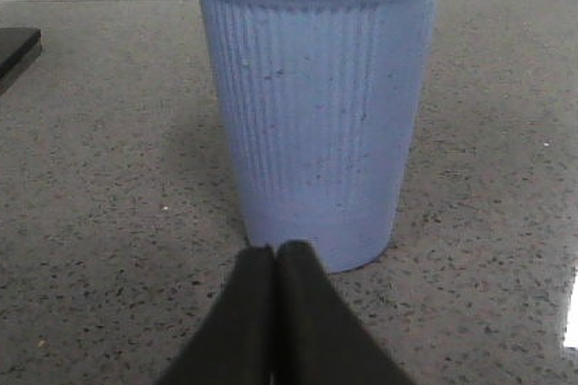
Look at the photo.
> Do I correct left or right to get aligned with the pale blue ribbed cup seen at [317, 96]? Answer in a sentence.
The pale blue ribbed cup seen at [317, 96] is positioned to the gripper's right.
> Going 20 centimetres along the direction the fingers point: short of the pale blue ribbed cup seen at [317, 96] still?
No.
